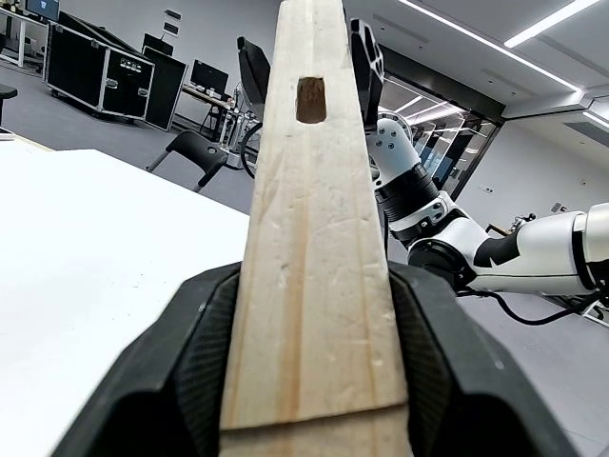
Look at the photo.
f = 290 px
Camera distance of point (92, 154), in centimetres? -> 64.6
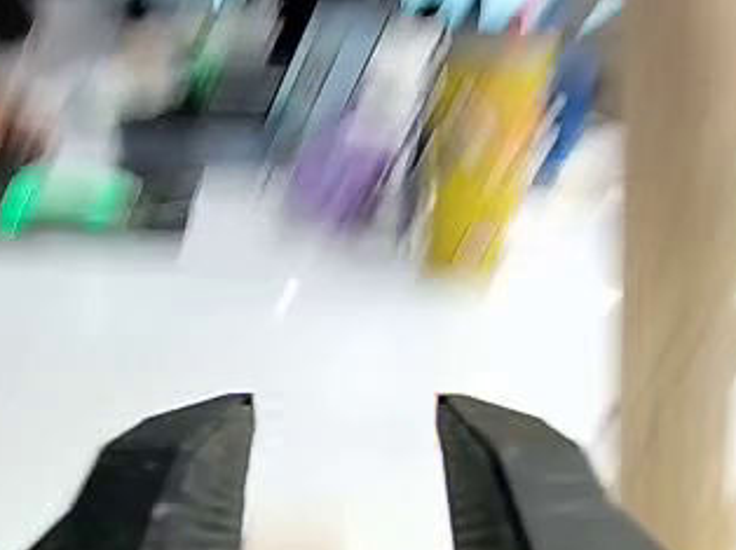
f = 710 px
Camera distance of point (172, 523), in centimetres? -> 6.2
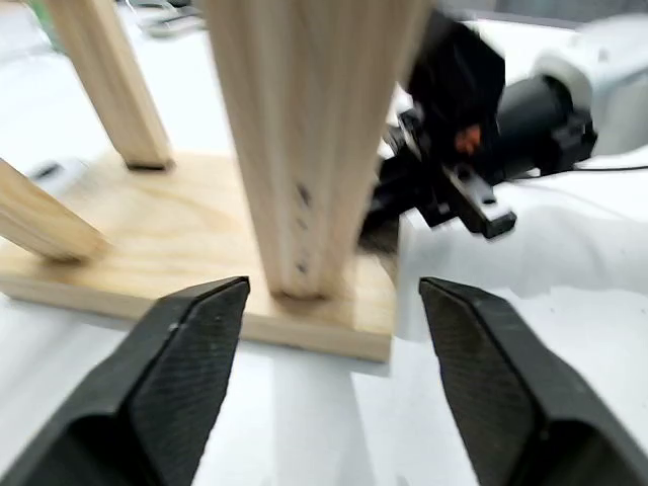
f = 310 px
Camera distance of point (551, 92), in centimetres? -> 14.8
